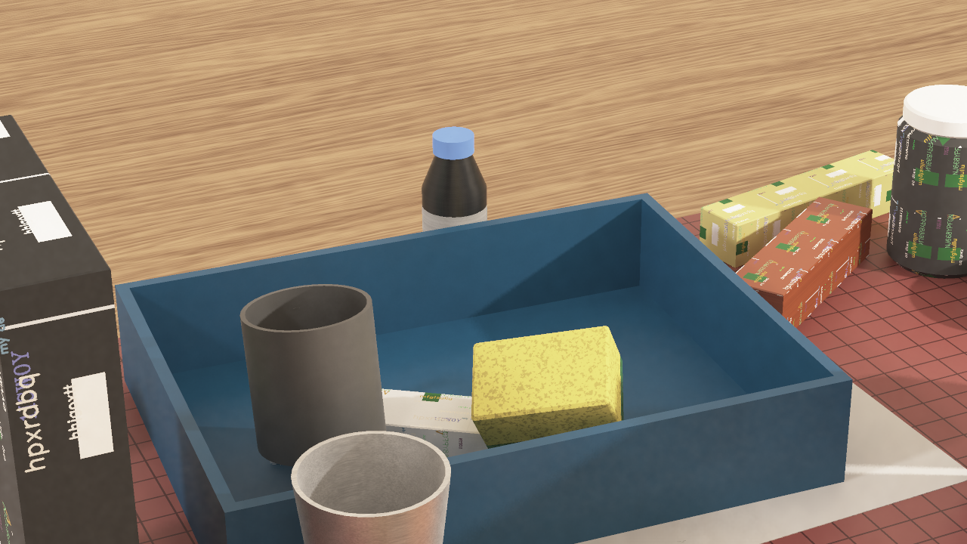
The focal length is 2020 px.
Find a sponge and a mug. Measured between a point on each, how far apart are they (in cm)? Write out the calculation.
Sponge: at (545, 384), depth: about 123.6 cm
Mug: at (311, 367), depth: about 119.3 cm
Difference in the image plane: about 14.0 cm
Depth difference = 123.6 - 119.3 = 4.3 cm
Total distance = sqrt(difference in the image plane^2 + depth difference^2) = sqrt(14.0^2 + 4.3^2) = 14.6 cm
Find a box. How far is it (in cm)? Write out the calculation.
Position in the image: (810, 258)
Edges: (788, 225), (842, 280)
Size in pixels = sqrt((842 - 788)^2 + (280 - 225)^2) = 77 px
Actual size: about 5.8 cm
Depth = focal length * actual size / size in pixels = 2020 * 5.8 / 77 = 152.2 cm
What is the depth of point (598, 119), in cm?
393.1
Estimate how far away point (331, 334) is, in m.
1.19
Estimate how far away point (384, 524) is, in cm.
106.3
